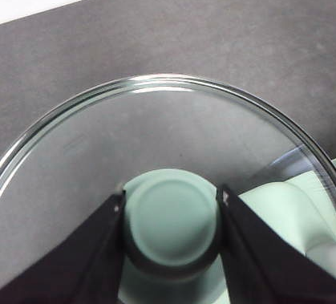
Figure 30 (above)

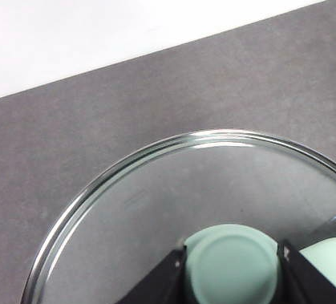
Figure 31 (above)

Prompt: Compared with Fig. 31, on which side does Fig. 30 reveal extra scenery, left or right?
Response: Right.

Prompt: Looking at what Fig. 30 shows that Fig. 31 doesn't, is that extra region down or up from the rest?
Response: Down.

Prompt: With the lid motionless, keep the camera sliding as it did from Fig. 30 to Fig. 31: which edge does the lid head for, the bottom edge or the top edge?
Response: The bottom edge.

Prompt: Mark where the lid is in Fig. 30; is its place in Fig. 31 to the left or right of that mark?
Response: Right.

